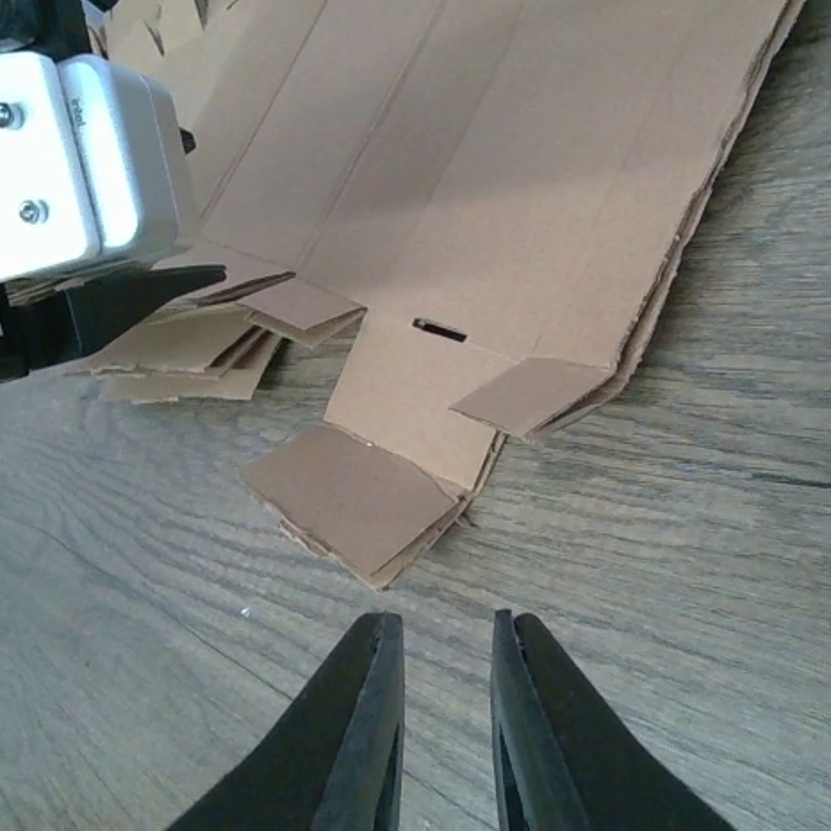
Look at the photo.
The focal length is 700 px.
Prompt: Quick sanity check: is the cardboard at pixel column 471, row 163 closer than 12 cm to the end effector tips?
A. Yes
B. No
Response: B. No

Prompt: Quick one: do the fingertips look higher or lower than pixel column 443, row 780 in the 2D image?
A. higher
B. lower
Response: A. higher

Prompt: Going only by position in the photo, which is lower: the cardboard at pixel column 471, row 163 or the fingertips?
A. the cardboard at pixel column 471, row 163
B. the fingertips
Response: B. the fingertips

